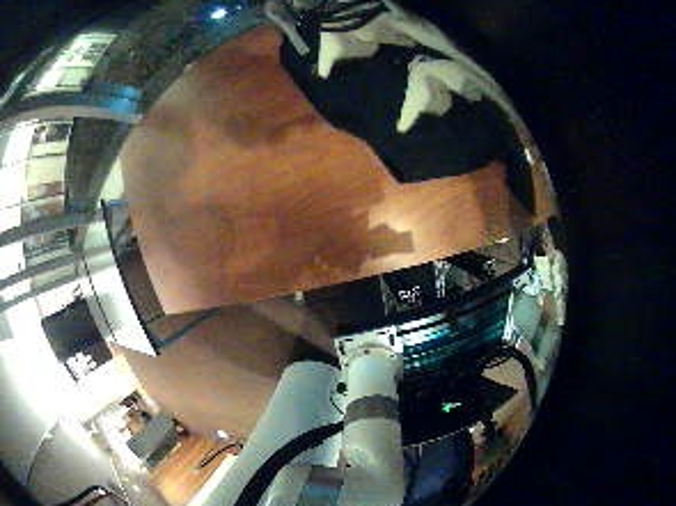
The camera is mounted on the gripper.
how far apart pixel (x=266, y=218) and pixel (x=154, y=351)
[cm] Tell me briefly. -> The direct distance between pixel (x=266, y=218) and pixel (x=154, y=351) works out to 80.3 cm.
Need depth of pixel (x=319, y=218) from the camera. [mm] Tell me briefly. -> In this image, the depth of pixel (x=319, y=218) is roughly 261 mm.
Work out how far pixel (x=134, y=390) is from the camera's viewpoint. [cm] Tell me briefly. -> The camera is separated from pixel (x=134, y=390) by 145.3 cm.
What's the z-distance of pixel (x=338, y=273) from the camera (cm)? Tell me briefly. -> Looking through the camera, pixel (x=338, y=273) is about 27.5 cm away.
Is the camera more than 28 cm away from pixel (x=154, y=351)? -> Yes
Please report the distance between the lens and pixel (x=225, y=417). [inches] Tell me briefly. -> From the lens, pixel (x=225, y=417) is about 56.2 in away.
